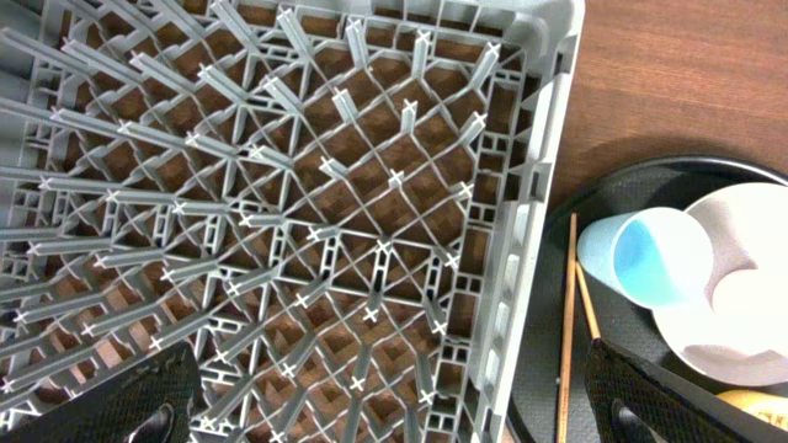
How far laterally do the gripper fingers have to travel to be aligned with the round tray at pixel (666, 182) (cm)? A rough figure will do. Leave out the unit. Count right as positive.
26
How far laterally do the gripper fingers have to travel to be aligned with the blue cup at pixel (644, 250) (cm)? A rough figure will do. Leave out the unit. Count right as positive.
22
